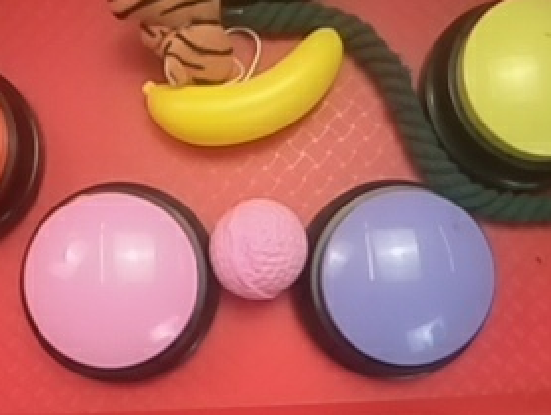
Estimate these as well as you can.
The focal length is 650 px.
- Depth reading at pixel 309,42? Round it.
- Approximately 0.30 m
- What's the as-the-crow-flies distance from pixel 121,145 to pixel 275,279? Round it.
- Approximately 0.10 m
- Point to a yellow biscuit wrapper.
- I don't see a yellow biscuit wrapper.
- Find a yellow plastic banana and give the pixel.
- 247,93
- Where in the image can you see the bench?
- I can't tell, because I don't see any bench.
